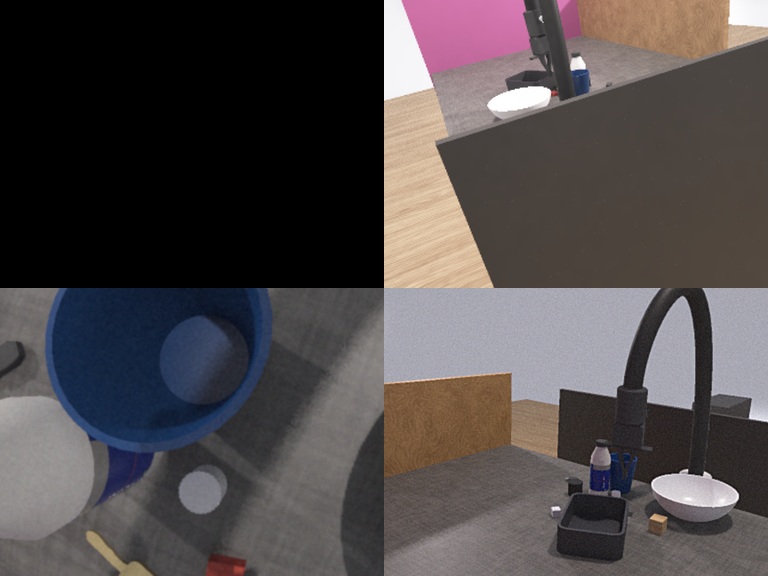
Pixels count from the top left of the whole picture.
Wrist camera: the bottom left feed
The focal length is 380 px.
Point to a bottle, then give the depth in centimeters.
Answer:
(9, 476), 10.1 centimeters

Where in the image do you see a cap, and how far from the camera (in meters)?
[202,489], 0.190 meters

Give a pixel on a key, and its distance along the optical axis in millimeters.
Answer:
(128, 571), 223 millimeters

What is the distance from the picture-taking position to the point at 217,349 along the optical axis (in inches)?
7.88

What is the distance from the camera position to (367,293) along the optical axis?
0.183 m

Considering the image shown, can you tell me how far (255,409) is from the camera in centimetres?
20.2

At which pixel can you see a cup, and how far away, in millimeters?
[158,335], 197 millimeters

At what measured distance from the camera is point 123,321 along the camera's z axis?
164 millimetres
